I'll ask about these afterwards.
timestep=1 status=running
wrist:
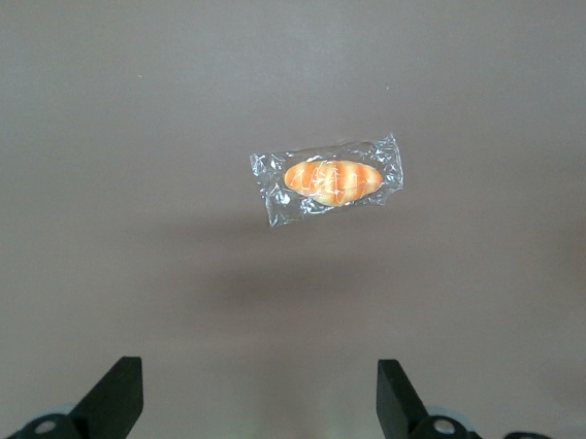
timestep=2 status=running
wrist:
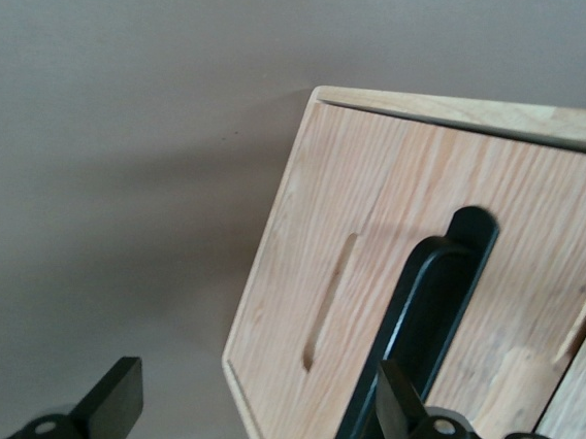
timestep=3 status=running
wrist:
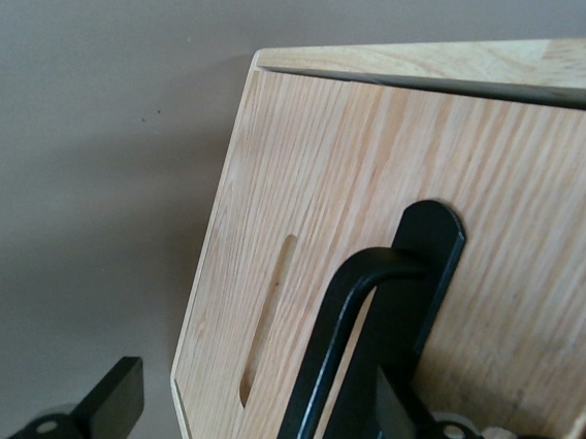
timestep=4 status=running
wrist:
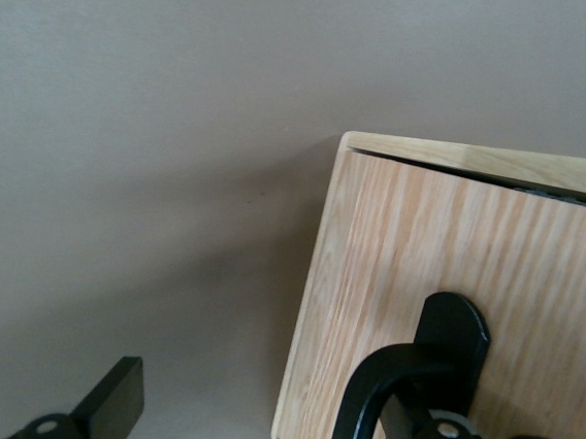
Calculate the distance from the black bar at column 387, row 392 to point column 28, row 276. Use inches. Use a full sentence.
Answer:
distance from the black bar at column 387, row 392 to point column 28, row 276 is roughly 11.8 inches
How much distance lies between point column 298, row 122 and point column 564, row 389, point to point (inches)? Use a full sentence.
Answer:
From point column 298, row 122 to point column 564, row 389 it is 10.8 inches.
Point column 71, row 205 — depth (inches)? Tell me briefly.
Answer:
The depth of point column 71, row 205 is 12.2 inches.
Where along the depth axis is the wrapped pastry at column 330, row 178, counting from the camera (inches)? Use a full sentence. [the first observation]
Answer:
The photo places the wrapped pastry at column 330, row 178 at a depth of 21.7 inches.
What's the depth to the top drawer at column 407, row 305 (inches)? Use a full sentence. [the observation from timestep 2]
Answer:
Looking through the camera, the top drawer at column 407, row 305 is about 8.6 inches away.
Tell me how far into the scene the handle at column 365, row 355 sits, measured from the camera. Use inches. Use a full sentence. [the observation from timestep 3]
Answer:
The photo places the handle at column 365, row 355 at a depth of 6.3 inches.
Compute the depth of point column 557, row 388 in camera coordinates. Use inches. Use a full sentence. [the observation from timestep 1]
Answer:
The camera sees point column 557, row 388 at a depth of 25.9 inches.
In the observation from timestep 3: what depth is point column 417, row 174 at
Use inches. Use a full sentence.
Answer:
From where the picture was taken, point column 417, row 174 is about 6.2 inches away.
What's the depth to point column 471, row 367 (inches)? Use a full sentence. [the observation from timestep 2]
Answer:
Looking through the camera, point column 471, row 367 is about 8.2 inches away.
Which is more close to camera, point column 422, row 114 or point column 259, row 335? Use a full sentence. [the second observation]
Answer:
From the camera's viewpoint, the closer of point column 422, row 114 and point column 259, row 335 is point column 422, row 114.
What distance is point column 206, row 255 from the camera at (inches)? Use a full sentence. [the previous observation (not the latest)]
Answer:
Measured from the camera, point column 206, row 255 is 14.5 inches away.
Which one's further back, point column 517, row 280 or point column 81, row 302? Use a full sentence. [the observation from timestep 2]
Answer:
Between point column 517, row 280 and point column 81, row 302, the object deeper in the scene is point column 81, row 302.
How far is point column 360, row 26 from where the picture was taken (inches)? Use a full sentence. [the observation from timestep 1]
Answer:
The camera's distance to point column 360, row 26 comes out to 20.3 inches.
